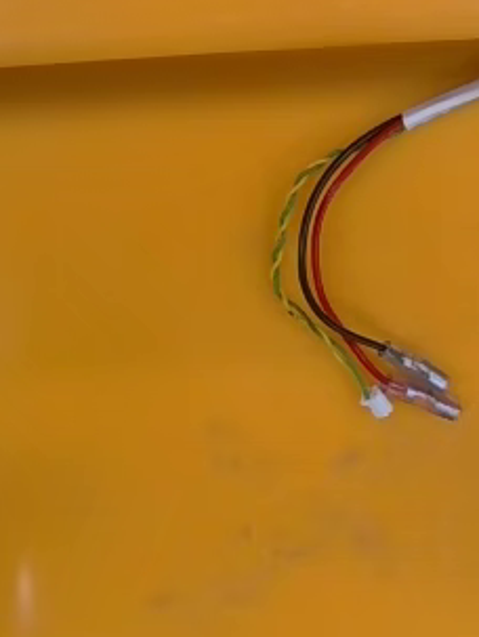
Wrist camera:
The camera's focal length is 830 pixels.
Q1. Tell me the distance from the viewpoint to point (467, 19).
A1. 0.144 metres

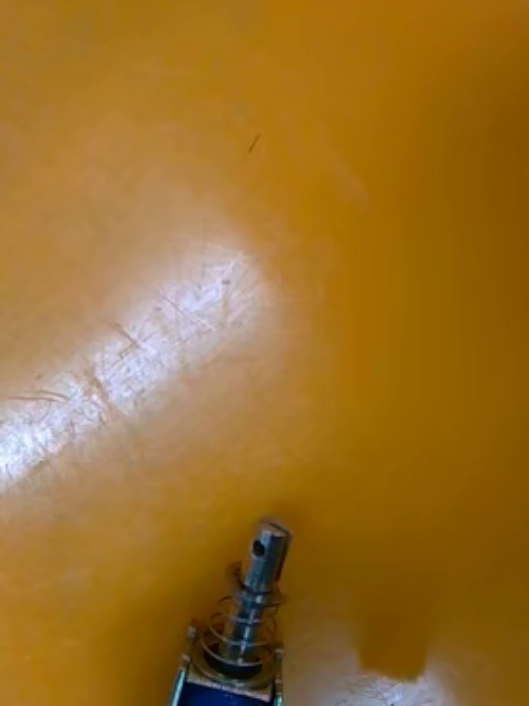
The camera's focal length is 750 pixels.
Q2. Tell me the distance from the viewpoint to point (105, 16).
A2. 0.104 metres

